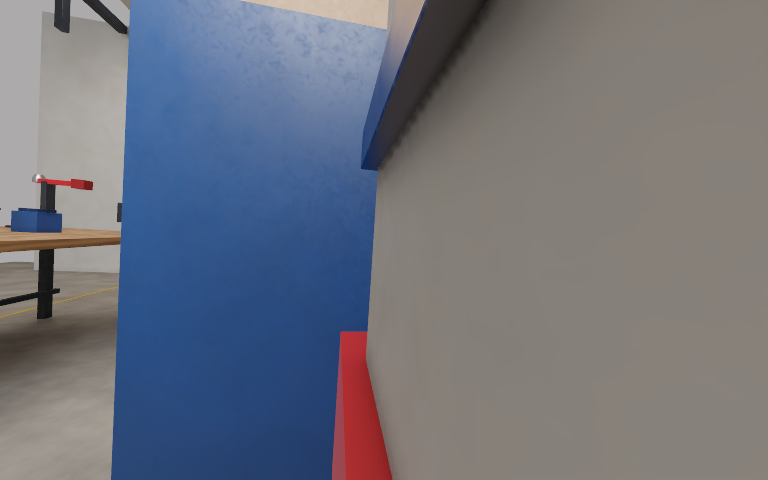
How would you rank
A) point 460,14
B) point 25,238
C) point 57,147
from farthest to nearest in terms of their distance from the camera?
1. point 57,147
2. point 25,238
3. point 460,14

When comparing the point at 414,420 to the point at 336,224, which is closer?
the point at 414,420

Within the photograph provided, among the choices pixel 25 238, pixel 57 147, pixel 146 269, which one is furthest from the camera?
pixel 57 147

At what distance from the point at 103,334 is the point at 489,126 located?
3.126 metres

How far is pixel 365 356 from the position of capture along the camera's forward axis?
0.345 meters

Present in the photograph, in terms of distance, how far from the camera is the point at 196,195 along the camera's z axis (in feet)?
2.613

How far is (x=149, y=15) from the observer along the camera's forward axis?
0.759 m

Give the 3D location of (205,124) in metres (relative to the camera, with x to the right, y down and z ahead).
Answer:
(-0.526, -0.340, 0.794)

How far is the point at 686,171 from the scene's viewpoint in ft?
0.118

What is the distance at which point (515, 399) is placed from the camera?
0.066 m

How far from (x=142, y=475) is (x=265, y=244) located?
769 mm

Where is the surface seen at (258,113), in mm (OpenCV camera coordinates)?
(-381, -384, 817)

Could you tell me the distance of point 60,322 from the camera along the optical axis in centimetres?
229.7

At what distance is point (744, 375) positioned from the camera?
30mm

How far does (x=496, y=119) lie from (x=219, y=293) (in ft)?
3.050

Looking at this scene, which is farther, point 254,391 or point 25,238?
point 25,238

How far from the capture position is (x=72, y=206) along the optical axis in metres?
4.298

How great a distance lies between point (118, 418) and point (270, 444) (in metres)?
0.437

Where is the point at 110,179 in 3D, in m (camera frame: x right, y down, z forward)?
(-4.440, -0.982, 4.374)

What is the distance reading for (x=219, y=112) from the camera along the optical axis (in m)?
0.799

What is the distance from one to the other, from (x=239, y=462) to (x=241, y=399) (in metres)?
0.201

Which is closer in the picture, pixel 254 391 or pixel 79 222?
pixel 254 391

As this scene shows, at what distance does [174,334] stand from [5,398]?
1.453 m
